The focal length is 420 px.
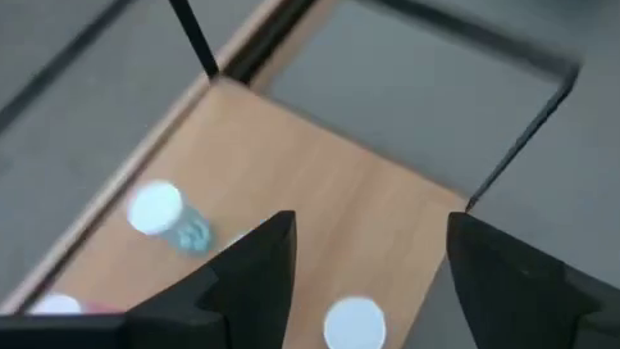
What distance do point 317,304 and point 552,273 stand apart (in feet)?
0.607

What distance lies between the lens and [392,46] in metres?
0.357

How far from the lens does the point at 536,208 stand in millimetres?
293

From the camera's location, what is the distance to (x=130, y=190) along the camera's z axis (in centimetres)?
27.7

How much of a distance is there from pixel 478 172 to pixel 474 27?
0.188 metres

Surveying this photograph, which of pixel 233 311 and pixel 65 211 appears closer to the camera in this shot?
pixel 233 311

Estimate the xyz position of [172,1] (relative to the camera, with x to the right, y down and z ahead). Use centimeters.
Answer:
(-7.8, -9.8, 23.6)

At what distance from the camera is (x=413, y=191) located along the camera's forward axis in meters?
0.260

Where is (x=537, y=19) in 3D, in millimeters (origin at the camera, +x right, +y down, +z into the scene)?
(204, -139, 353)

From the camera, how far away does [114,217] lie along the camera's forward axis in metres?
0.271

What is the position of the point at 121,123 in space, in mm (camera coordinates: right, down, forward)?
(-601, -163, 1353)

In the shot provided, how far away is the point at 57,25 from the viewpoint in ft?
5.028

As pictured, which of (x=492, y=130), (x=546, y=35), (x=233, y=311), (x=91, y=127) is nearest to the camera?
(x=233, y=311)

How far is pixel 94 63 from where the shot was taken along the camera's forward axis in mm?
1451

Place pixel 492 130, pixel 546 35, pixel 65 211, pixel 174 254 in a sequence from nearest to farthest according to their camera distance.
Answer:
pixel 174 254, pixel 492 130, pixel 546 35, pixel 65 211

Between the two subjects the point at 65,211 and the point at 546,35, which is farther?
the point at 65,211

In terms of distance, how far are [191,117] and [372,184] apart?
0.134 metres

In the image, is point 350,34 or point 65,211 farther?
point 65,211

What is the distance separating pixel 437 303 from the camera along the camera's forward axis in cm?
27.5

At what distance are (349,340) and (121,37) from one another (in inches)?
61.12

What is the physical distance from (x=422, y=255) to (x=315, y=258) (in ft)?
0.207

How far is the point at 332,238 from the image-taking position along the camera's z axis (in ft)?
0.834

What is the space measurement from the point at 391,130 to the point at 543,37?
0.165 metres
